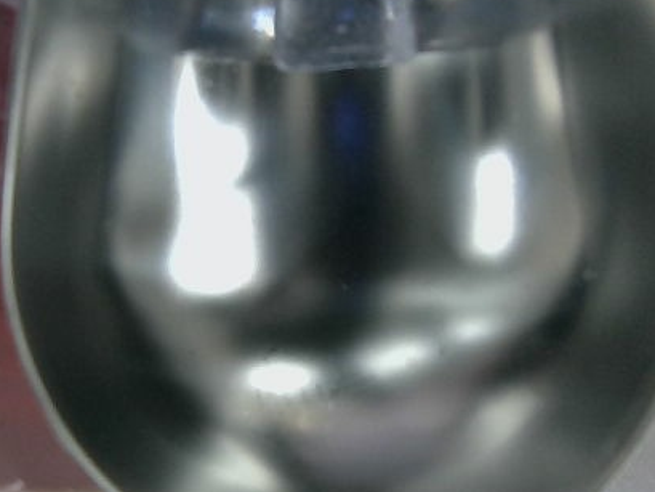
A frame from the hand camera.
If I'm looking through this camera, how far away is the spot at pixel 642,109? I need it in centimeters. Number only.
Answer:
11.6
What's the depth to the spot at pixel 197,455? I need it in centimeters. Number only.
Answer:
10.8
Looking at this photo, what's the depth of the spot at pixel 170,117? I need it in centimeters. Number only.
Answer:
11.1
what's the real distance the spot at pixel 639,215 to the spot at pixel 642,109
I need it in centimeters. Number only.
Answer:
1.6
